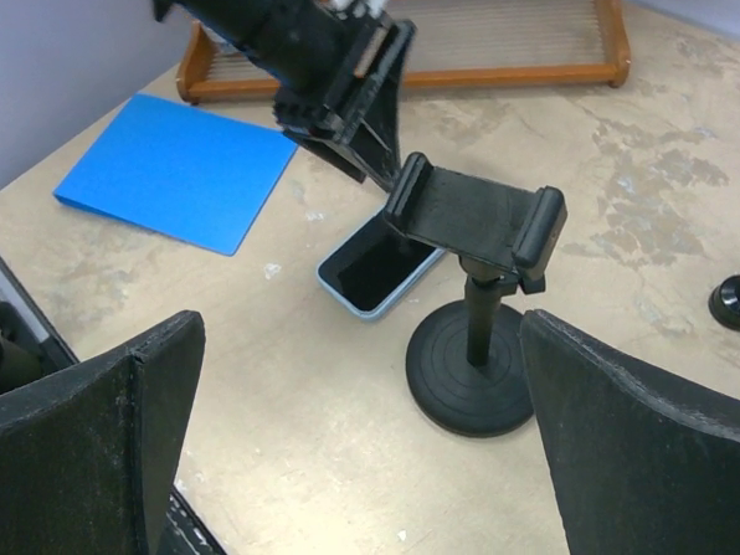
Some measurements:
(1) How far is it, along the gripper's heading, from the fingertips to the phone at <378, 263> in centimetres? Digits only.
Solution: 22.1
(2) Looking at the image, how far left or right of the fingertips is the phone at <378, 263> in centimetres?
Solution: 1.1 right
